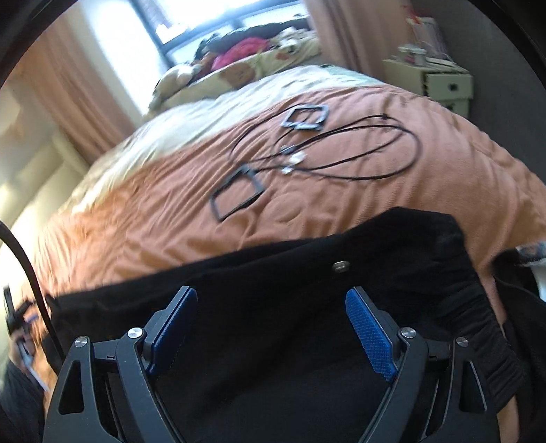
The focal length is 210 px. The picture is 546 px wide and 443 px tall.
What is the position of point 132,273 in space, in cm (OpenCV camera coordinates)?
(-21.4, 7.7, 27.5)

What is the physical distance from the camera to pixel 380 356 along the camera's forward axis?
63mm

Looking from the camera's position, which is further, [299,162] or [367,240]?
[299,162]

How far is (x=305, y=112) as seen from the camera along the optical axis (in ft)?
1.292

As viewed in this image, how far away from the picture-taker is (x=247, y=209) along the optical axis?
265 mm

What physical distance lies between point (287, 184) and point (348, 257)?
0.131 m

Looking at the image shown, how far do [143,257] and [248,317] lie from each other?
21.0 centimetres

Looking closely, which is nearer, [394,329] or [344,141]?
[394,329]

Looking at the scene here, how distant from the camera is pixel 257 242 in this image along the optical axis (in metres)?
0.223

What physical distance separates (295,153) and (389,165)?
0.459 ft

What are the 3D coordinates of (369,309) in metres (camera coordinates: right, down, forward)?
(0.042, 0.038, 0.083)

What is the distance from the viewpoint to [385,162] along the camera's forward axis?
8.78 inches

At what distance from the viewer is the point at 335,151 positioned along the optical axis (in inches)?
10.77

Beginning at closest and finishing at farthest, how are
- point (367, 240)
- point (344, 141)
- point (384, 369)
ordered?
point (384, 369)
point (367, 240)
point (344, 141)

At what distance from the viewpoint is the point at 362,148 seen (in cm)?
25.5

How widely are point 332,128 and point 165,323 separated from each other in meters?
0.335

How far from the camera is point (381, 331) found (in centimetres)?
6.8

